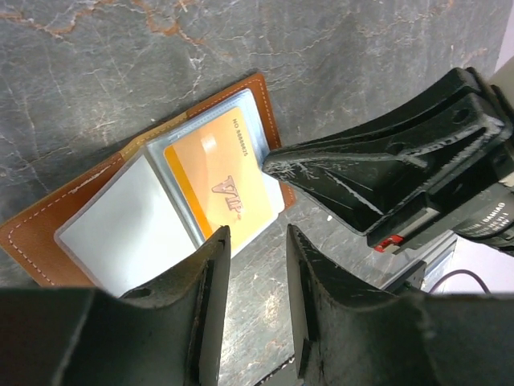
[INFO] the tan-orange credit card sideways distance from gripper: Left by 0.026 metres
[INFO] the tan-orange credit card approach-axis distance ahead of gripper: 0.049 metres
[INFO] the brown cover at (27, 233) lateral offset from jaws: Left by 0.096 metres
